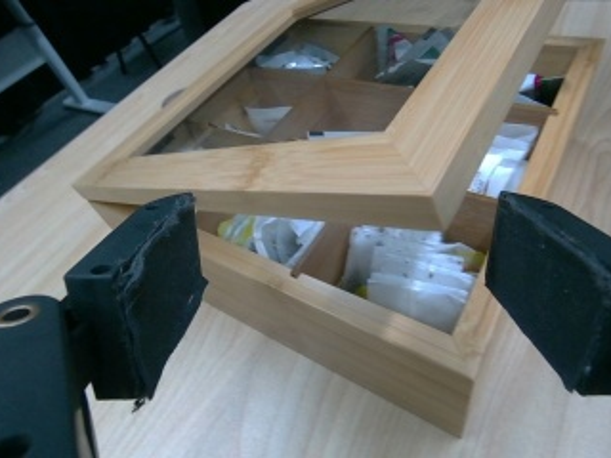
Operator: Check whether the lid located at (409, 144) lies at a greater depth than the spot at (554, 216). Yes or no?
Robot: Yes.
Operator: The lid located at (409, 144) from the spot at (212, 285), distance?
Robot: roughly 14.3 cm
Operator: From the camera, how far is the spot at (212, 285)?
Robot: 23.2 cm or so.
